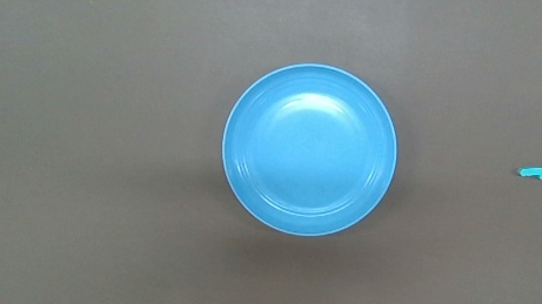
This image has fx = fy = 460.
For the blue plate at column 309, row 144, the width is 19.6cm.
